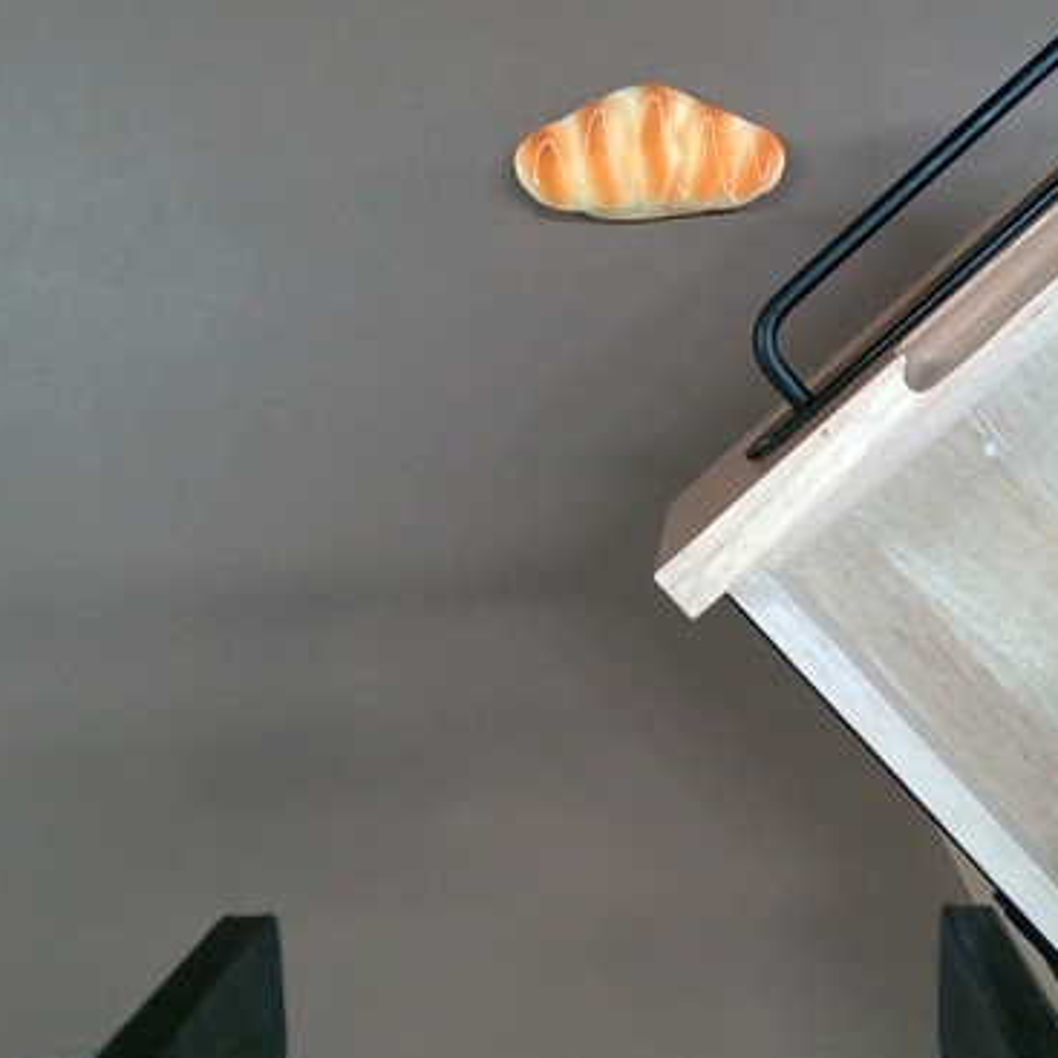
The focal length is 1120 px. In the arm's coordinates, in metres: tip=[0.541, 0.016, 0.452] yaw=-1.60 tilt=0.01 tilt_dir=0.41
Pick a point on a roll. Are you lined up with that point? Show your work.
Roll: pixel (650, 157)
Going straight down, the gripper lands at: (663, 487)
Offset right in the image ~ -0.004 m
Offset up in the image ~ 0.168 m
Image right, in the arm's axes = (cos(yaw), sin(yaw)) = (cos(-1.60), sin(-1.60)) = (-0.029, -1.000)
Image up, in the arm's axes = (-sin(yaw), cos(yaw)) = (1.000, -0.029)
Move = offset right * image right + offset up * image up = -0.004 * (-0.029, -1.000) + 0.168 * (1.000, -0.029) = (0.168, -0.001) m
Goal = tip + move = (0.541, 0.016) + (0.168, -0.001) = (0.709, 0.015) m
Distance to move = sqrt(0.168**2 + (-0.001)**2) = 0.168 m
Lined up (within 0.02 m)? 0.168 >= 0.02, so no
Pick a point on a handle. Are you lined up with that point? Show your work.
Handle: pixel (955, 148)
Going straight down, the gripper lands at: (663, 487)
Offset right in the image ~ 0.092 m
Offset up in the image ~ 0.133 m
Image right, in the arm's axes = (cos(yaw), sin(yaw)) = (cos(-1.60), sin(-1.60)) = (-0.029, -1.000)
Image up, in the arm's axes = (-sin(yaw), cos(yaw)) = (1.000, -0.029)
Move = offset right * image right + offset up * image up = 0.092 * (-0.029, -1.000) + 0.133 * (1.000, -0.029) = (0.130, -0.096) m
Goal = tip + move = (0.541, 0.016) + (0.130, -0.096) = (0.671, -0.080) m
Distance to move = sqrt(0.130**2 + (-0.096)**2) = 0.162 m
Lined up (within 0.02 m)? 0.162 >= 0.02, so no
